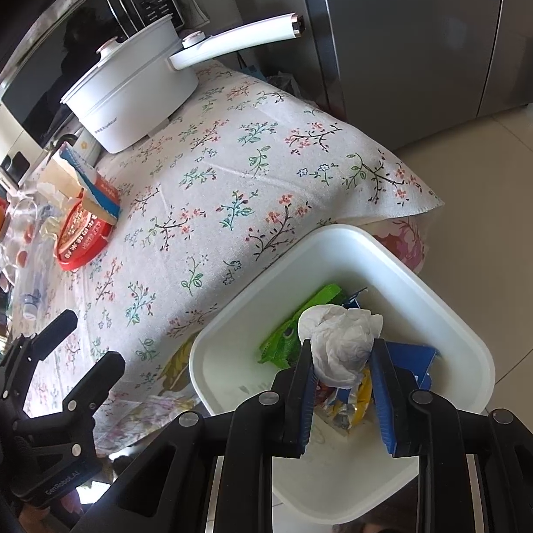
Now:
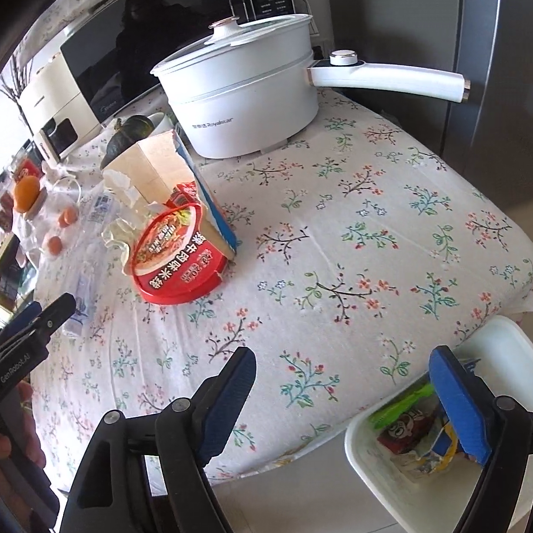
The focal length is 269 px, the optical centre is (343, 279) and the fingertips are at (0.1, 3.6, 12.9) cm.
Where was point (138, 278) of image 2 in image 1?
[59, 255]
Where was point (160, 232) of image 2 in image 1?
[74, 218]
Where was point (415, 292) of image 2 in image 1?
[219, 211]
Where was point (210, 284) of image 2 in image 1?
[99, 246]
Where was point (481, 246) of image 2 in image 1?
[295, 154]
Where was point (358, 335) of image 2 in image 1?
[171, 258]
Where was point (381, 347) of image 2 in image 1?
[184, 264]
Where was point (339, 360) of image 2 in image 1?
[157, 281]
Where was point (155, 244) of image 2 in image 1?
[71, 228]
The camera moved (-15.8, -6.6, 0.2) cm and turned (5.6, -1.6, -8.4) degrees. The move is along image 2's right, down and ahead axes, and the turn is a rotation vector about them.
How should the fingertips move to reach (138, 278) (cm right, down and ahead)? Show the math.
Same point in image 1: (59, 255)
Lens distortion: too large to triangulate
Depth ≈ 21.6 cm
Right of the camera ≈ -21.0 cm
Down from the camera ≈ -0.1 cm
From the fingertips = (right, down, depth) - fingertips = (-21.0, -0.1, 21.6) - (0.1, 3.6, 12.9) = (-21.1, -3.7, 8.7) cm
Would the fingertips close on that exact spot? no
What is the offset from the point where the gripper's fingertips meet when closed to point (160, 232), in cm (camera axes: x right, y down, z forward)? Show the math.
Same point in image 1: (74, 218)
Lens distortion: too large to triangulate
Depth ≈ 24.5 cm
Right of the camera ≈ -20.3 cm
Down from the camera ≈ -5.2 cm
From the fingertips = (right, down, depth) - fingertips = (-20.3, -5.2, 24.5) - (0.1, 3.6, 12.9) = (-20.4, -8.8, 11.6) cm
Would the fingertips close on that exact spot? no
